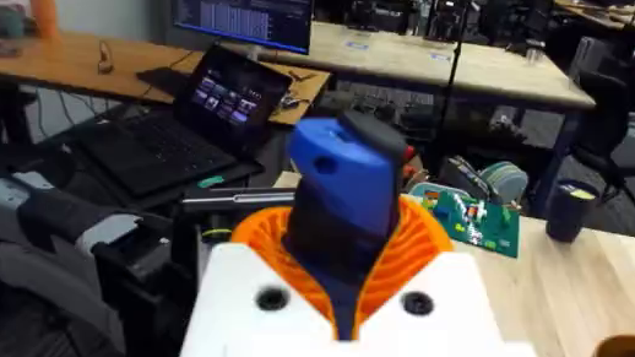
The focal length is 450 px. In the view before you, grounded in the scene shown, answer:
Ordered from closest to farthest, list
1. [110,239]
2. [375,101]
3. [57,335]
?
[110,239]
[57,335]
[375,101]

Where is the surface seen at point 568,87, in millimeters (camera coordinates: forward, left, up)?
(2181, -1251, 453)

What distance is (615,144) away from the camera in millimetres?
2112

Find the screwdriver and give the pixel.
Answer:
(342, 190)

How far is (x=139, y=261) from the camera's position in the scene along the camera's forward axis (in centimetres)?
39.0

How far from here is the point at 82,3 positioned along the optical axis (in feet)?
8.51

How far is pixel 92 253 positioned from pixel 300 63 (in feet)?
6.06

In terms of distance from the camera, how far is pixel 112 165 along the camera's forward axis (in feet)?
2.95

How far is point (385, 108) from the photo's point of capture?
119.44 inches

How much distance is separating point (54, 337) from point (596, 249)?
5.422 feet

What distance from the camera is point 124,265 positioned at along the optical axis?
38.1 cm

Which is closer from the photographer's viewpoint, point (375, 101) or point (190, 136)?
point (190, 136)

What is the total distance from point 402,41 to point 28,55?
6.328ft

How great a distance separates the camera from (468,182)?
110.5cm

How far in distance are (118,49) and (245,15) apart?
0.64 metres

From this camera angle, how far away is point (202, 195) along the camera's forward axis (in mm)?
286

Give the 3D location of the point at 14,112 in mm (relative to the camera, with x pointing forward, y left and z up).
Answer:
(1871, 1235, 271)

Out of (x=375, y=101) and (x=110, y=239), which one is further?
(x=375, y=101)
